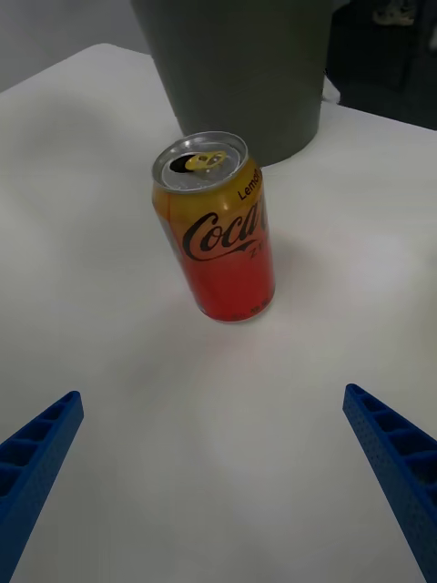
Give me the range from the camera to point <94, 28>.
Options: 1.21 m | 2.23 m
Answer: 1.21 m
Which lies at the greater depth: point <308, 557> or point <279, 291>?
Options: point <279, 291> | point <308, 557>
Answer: point <279, 291>
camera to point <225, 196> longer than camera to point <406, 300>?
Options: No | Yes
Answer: No
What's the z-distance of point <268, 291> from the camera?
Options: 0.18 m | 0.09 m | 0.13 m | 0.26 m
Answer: 0.26 m
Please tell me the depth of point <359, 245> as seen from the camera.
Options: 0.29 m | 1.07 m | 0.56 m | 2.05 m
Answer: 0.29 m
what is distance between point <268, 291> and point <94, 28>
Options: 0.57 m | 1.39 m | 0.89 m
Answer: 1.39 m
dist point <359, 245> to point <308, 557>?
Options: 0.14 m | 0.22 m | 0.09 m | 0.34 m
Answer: 0.22 m
